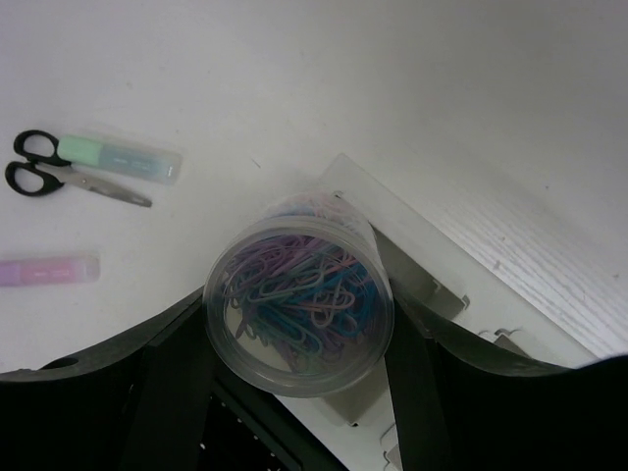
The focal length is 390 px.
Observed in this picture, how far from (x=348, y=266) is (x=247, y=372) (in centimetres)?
4.7

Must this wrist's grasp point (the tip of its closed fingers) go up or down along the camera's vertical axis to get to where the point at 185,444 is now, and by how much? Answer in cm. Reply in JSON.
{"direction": "down", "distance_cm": 3.6}

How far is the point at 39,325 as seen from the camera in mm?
362

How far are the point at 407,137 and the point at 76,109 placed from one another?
0.311 m

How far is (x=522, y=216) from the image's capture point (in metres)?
0.280

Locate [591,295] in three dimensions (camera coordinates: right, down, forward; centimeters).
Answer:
(19.2, 4.0, 26.7)

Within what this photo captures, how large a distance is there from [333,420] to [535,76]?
0.277 meters

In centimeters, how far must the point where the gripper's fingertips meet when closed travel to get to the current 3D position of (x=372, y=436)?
7.6

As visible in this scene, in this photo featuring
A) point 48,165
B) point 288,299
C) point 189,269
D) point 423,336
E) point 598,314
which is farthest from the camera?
point 48,165

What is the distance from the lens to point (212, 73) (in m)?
0.339

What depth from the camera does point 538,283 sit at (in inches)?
10.83

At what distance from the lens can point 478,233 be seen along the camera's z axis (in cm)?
28.5

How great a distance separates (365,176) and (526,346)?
0.322 ft

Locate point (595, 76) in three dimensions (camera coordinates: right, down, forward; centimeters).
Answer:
(20.0, -11.6, 27.5)

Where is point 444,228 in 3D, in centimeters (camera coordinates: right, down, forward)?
(9.7, -0.8, 29.0)

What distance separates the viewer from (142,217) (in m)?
0.345

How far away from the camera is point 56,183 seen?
36.0cm

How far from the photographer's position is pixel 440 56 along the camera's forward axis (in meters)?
0.299

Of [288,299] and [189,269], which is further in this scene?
[189,269]

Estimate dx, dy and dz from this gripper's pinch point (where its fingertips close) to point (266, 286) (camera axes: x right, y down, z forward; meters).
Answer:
(-0.010, -0.005, -0.032)

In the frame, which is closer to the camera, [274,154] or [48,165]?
[274,154]

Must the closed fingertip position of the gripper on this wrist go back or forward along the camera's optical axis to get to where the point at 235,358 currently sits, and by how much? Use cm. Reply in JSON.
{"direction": "back", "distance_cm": 2.6}

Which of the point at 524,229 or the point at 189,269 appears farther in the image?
the point at 189,269

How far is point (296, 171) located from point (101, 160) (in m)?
0.176

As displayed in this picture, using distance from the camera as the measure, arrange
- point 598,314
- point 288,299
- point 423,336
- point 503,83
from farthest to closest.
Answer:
point 503,83 > point 598,314 > point 288,299 > point 423,336

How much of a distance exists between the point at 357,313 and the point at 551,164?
0.778 feet

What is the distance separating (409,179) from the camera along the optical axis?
0.298 metres
